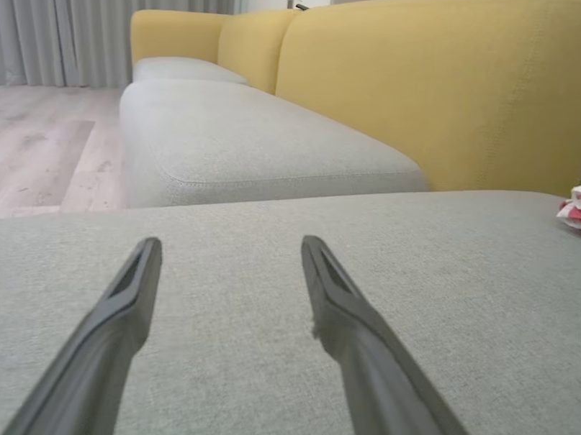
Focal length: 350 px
- distance from point (295, 139) to point (301, 71)?
A. 358.2 cm
B. 215.2 cm
C. 129.3 cm
D. 77.7 cm
- D
- Camera-to-point (295, 139) range?
A. 170.3 cm
B. 109.5 cm
C. 70.5 cm
- C
- Work out how far point (205, 152) is from the camera's viewpoint.
A. 31.7 cm
B. 60.3 cm
C. 16.6 cm
- B
- Estimate the distance between the camera and point (301, 71).
A. 223.8 cm
B. 136.7 cm
- B
- Which has the lower depth value, point (297, 4) or point (162, 150)?
A. point (162, 150)
B. point (297, 4)
- A
